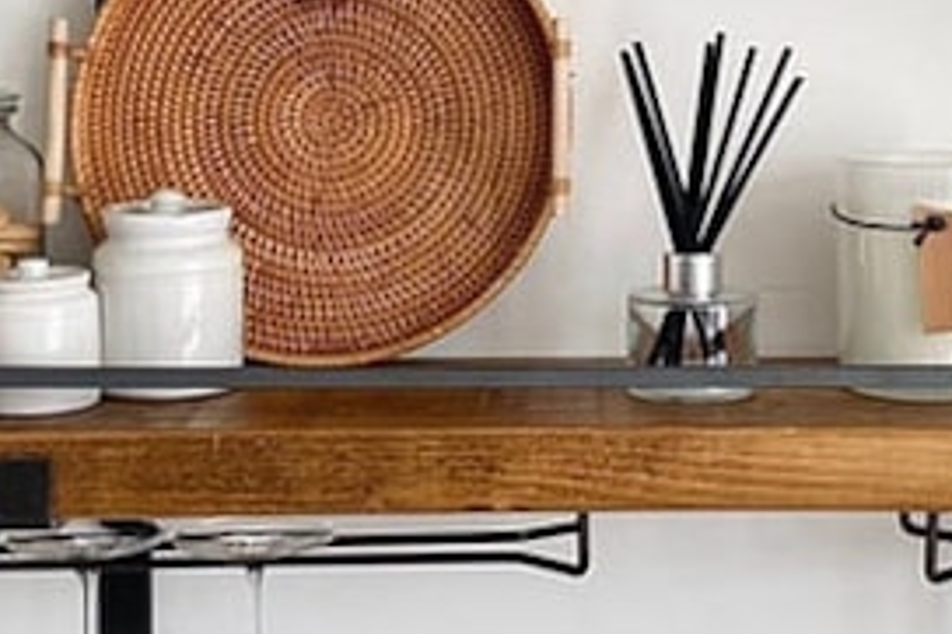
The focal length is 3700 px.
What's the range from the camera to the round rattan tray?
a. 1.3 meters
b. 2.0 meters
c. 0.8 meters
-> b
How much distance separates the camera from the reed diffuser bottle at (698, 222)?
a. 1.9 meters
b. 3.9 meters
c. 7.8 meters
d. 15.7 meters
-> a
Would you say pixel (596, 579) lies more than 0.8 meters from where the camera is?
a. Yes
b. No
-> a
Tell me the distance from the camera to pixel (330, 320).
a. 3.8 meters
b. 2.0 meters
c. 7.1 meters
-> b
How far apart are the reed diffuser bottle at (698, 222) and the round rattan tray at (334, 110) in real space, point to point?
a. 0.4 meters
b. 0.2 meters
c. 0.7 meters
-> b
What depth would a depth sensor at the camera report for pixel (64, 383)?
a. 1.8 meters
b. 1.0 meters
-> a
